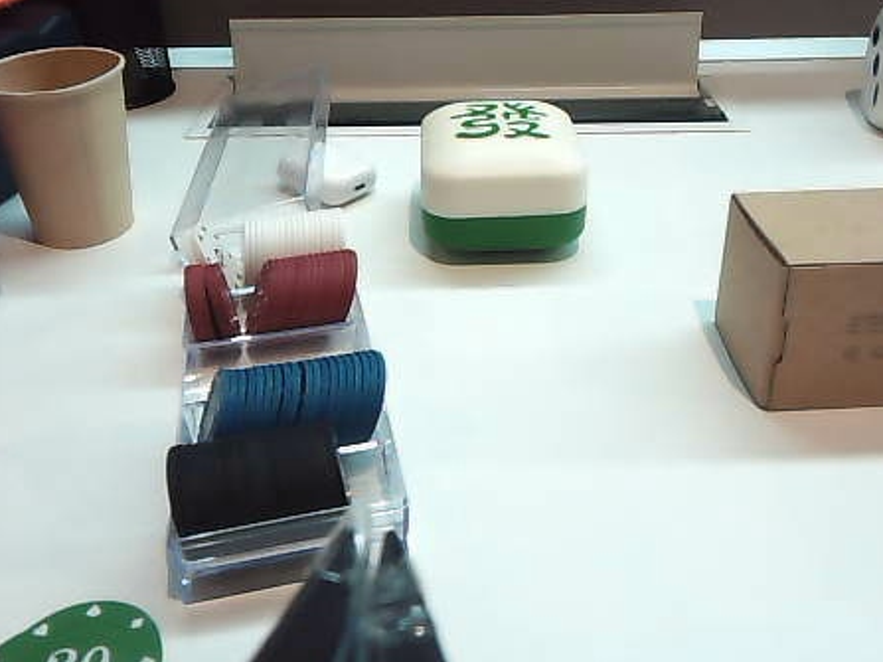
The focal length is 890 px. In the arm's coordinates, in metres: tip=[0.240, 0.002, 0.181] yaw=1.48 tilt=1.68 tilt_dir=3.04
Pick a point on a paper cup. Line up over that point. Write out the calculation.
Paper cup: pixel (56, 145)
Where the gripper would land: below the picture
Gap right in the picture ≈ -0.201 m
Gap up in the picture ≈ 0.365 m
Picture right, in the arm's axes = (cos(yaw), sin(yaw)) = (cos(1.48), sin(1.48)) = (0.091, 0.996)
Picture up, in the arm's axes = (-sin(yaw), cos(yaw)) = (-0.996, 0.091)
Move = gap right × picture right + gap up × picture up = -0.201 × (0.091, 0.996) + 0.365 × (-0.996, 0.091) = (-0.382, -0.167) m
Target = tip + move = (0.240, 0.002) + (-0.382, -0.167) = (-0.142, -0.165) m
Distance to move = √((-0.382)² + (-0.167)²) = 0.417 m
Lined up before moving (within 0.02 m)? 0.417 ≥ 0.02, so no
